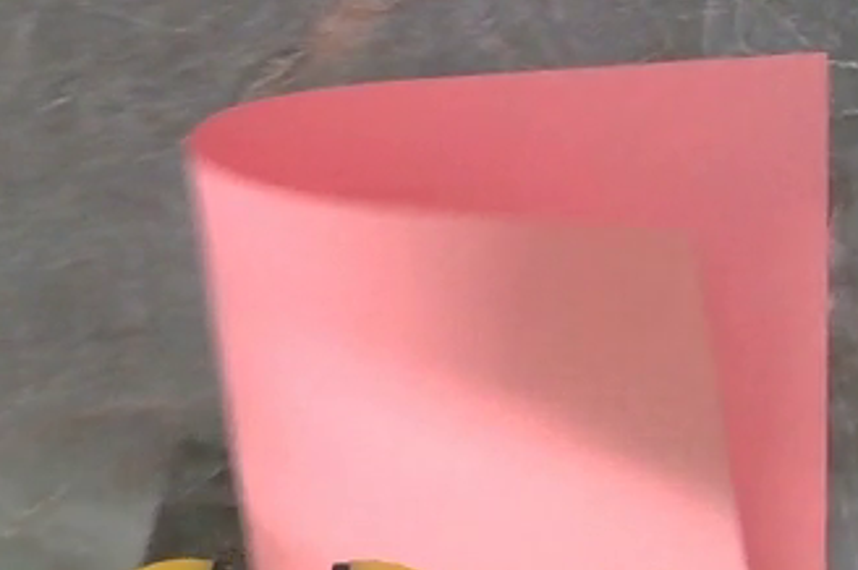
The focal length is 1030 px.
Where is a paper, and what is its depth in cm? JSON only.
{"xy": [521, 304], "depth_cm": 16.2}
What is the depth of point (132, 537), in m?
0.22
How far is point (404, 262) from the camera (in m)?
0.17
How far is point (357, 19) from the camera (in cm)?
17.8
